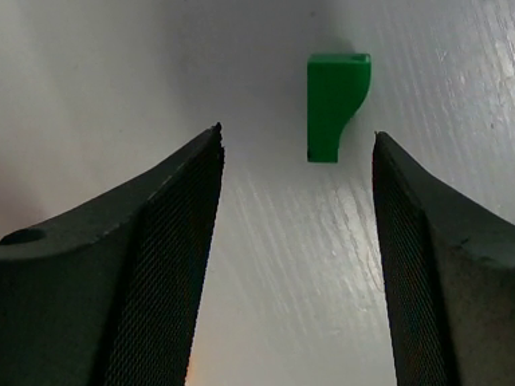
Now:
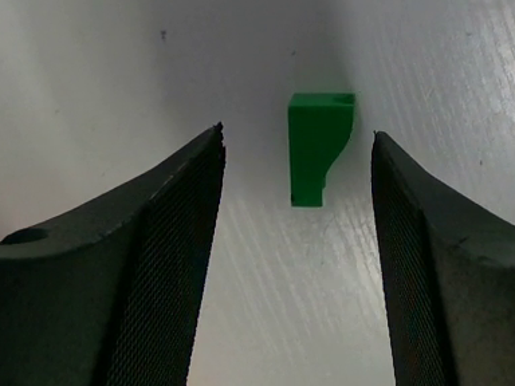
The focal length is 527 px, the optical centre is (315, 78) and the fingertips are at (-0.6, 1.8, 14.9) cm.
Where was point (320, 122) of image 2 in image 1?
[338, 79]
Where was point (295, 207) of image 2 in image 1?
[311, 162]
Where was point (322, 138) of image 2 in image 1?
[339, 95]
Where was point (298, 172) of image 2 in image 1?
[314, 128]
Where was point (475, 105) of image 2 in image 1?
[488, 68]
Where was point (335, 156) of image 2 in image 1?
[352, 113]
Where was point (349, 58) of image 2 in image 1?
[363, 23]
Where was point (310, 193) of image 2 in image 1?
[326, 150]
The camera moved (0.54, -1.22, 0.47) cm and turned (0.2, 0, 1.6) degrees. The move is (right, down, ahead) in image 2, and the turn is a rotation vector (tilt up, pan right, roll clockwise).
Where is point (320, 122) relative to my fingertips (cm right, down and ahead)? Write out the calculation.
In image 1: (338, 79)
Lens distortion: small
With the camera's turn undone = (338, 79) rotated by (-0.2, 0, -1.6) degrees = (338, 80)
Parallax in y = 80 - 122 = -42 px
Pixels from centre = 80 - 78 = 2 px
Depth = (focal length × move down - pixels from centre × move ahead) / parallax = (527 × (-1.22) - 2 × 0.47) / (-42) = (-642.94 - 0.94) / (-42) = -643.88 / (-42) = 15.3 cm
Right of the camera = (x - centre x) × depth / focal length = (320 - 315) × 15.3 / 527 = 0.1 cm
Down from the camera = (y - centre y) × depth / focal length = (122 - 78) × 15.3 / 527 = 1.3 cm
From the fingertips = (right, down, depth) - fingertips = (0.1, 1.3, 15.3) - (-0.6, 1.8, 14.9) = (0.7, -0.5, 0.4) cm
Between the fingers? maybe
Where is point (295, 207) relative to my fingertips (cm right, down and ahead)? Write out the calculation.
In image 1: (311, 162)
Lens distortion: small
With the camera's turn undone = (311, 162) rotated by (-0.2, 0, -1.6) degrees = (313, 164)
Parallax in y = 164 - 207 = -43 px
Pixels from centre = 164 - 78 = 86 px
Depth = (focal length × move down - pixels from centre × move ahead) / parallax = (527 × (-1.22) - 86 × 0.47) / (-43) = (-642.94 - 40.42) / (-43) = -683.36 / (-43) = 15.9 cm
Right of the camera = (x - centre x) × depth / focal length = (295 - 315) × 15.9 / 527 = -0.6 cm
Down from the camera = (y - centre y) × depth / focal length = (207 - 78) × 15.9 / 527 = 3.9 cm
From the fingertips = (right, down, depth) - fingertips = (-0.6, 3.9, 15.9) - (-0.6, 1.8, 14.9) = (0.0, 2.1, 1.0) cm
Between the fingers? no
